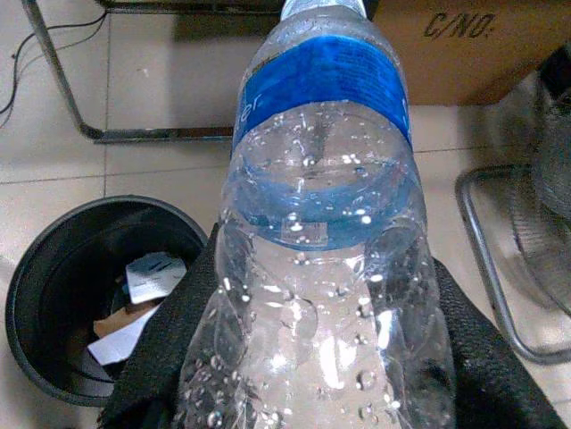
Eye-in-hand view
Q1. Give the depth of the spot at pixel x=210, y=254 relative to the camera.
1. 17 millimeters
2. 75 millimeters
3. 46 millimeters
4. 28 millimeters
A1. 2

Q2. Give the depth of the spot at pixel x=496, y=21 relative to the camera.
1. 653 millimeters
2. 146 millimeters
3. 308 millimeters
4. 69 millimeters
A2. 1

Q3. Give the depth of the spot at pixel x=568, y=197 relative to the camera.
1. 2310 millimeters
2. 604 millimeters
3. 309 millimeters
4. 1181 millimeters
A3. 2

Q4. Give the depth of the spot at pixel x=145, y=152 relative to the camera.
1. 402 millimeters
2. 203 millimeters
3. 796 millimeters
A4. 3

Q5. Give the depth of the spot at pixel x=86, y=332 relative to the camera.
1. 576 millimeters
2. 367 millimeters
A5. 1

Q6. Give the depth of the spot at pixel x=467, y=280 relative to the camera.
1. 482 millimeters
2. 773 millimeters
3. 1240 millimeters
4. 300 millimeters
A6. 2

